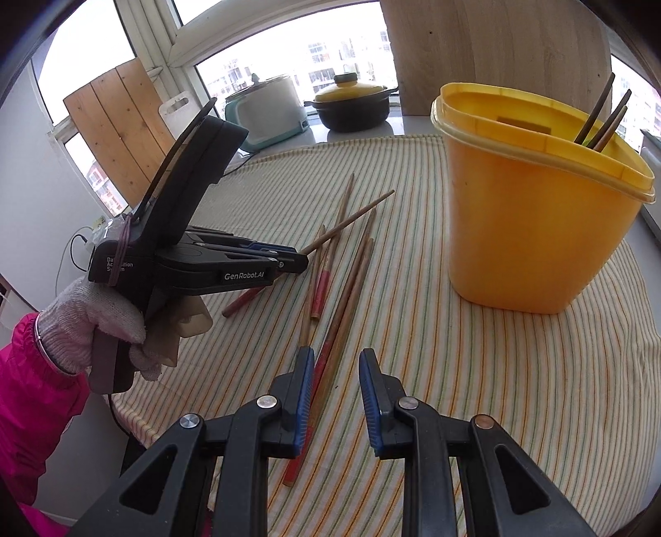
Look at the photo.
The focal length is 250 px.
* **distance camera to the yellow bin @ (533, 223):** 9.3cm
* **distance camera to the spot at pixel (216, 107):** 62.9cm
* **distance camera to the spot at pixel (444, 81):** 35.9cm
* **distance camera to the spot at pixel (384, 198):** 27.1cm
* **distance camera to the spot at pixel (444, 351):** 16.4cm
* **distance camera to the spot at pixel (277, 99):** 42.3cm
